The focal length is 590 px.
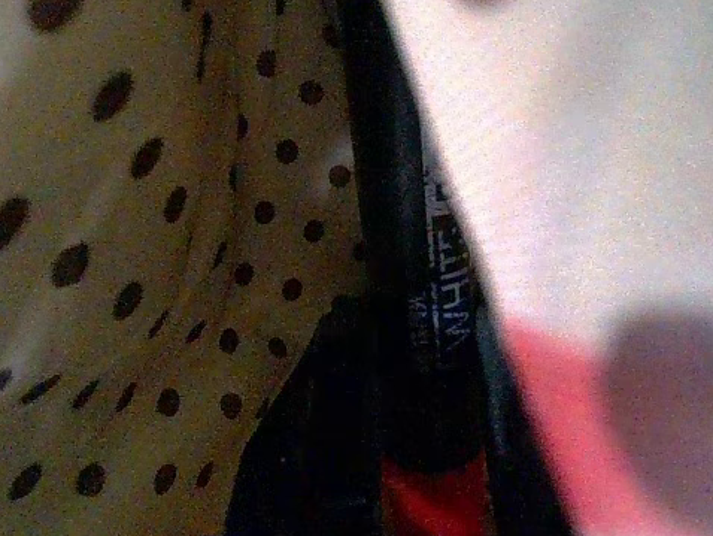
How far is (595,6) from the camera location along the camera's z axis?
0.038 metres

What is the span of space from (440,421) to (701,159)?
6.4 centimetres

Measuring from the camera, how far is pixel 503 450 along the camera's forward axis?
0.216 feet

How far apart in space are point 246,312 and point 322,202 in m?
0.025

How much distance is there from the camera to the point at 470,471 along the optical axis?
9.8 cm

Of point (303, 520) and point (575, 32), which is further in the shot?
point (303, 520)

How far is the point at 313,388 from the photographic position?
7.5 cm

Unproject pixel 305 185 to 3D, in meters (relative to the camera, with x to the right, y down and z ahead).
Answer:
(-0.009, -0.015, 0.106)

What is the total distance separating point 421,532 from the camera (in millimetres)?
101

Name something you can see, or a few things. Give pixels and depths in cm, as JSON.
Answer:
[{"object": "marker", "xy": [431, 391], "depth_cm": 9.3}]

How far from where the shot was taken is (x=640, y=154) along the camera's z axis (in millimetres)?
43

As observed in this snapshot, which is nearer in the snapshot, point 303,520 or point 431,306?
point 303,520

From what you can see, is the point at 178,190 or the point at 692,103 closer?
the point at 692,103

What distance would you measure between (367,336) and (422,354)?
0.010 meters

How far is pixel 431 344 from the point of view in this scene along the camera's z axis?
0.291ft

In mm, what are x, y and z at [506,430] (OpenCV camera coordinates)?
(17, 19, 68)

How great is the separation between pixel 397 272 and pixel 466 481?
4.0 centimetres

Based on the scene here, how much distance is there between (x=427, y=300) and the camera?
0.085m
